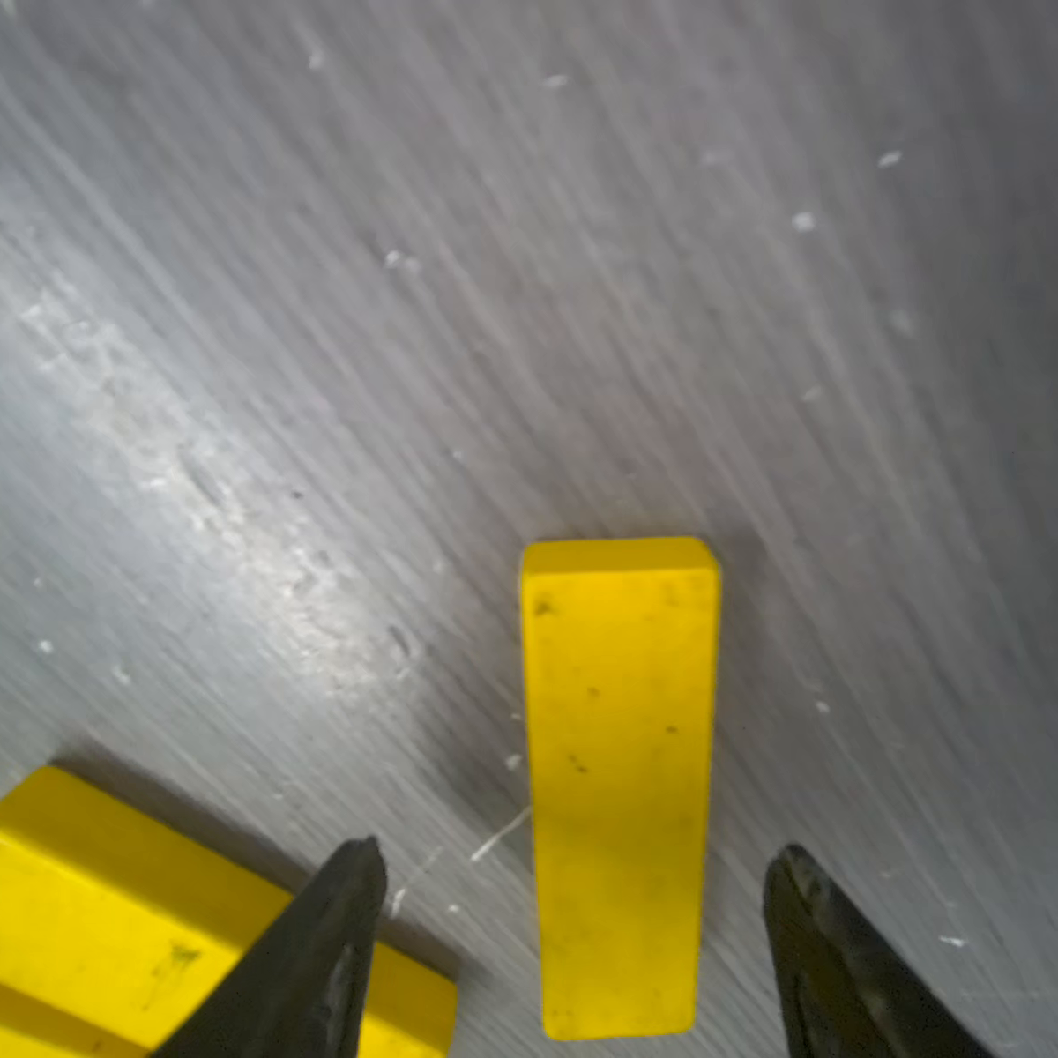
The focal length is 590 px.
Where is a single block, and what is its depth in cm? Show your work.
Pixel: (617, 778)
Edges: (530, 791), (710, 785)
Apparent size = √((710 − 530)² + (791 − 785)²) = 180 px
Physical size ≈ 2.9 cm
Depth = focal length × physical size / apparent size = 590 × 2.9 / 180 = 9.5 cm
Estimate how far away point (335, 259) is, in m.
0.084
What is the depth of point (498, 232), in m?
0.085
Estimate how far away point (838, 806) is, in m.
0.118
